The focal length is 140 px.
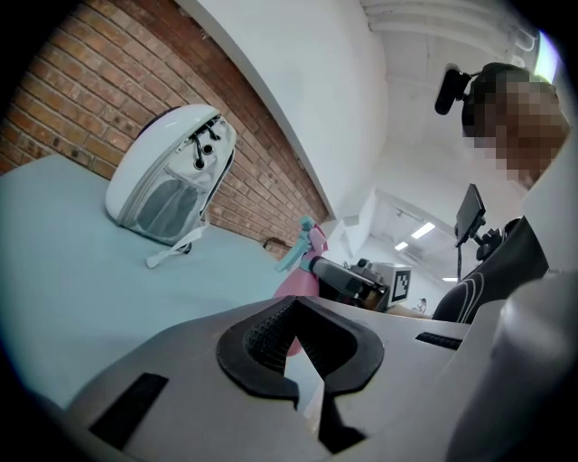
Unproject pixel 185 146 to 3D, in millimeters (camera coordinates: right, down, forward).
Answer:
(-239, -190, 234)

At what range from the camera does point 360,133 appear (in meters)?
1.10

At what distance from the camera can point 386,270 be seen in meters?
0.19

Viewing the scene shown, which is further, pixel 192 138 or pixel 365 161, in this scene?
pixel 365 161

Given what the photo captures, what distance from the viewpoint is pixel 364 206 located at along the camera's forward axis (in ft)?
5.33

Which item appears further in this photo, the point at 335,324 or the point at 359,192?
the point at 359,192

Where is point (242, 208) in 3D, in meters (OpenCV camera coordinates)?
(-0.302, -0.133, 0.811)

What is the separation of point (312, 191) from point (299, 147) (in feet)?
1.86

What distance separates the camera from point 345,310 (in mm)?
84

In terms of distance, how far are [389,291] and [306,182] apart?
1084 mm

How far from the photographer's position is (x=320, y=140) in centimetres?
79.2

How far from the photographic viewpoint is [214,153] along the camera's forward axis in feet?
0.95

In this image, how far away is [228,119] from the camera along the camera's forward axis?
1.607ft

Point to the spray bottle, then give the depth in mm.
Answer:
[305,257], 196 mm

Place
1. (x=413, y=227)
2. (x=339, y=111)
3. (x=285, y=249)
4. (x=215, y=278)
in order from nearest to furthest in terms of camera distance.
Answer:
(x=215, y=278) → (x=339, y=111) → (x=285, y=249) → (x=413, y=227)

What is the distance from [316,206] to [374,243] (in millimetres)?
5508

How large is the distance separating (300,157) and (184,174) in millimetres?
765

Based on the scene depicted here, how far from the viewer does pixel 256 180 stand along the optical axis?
78.3 cm
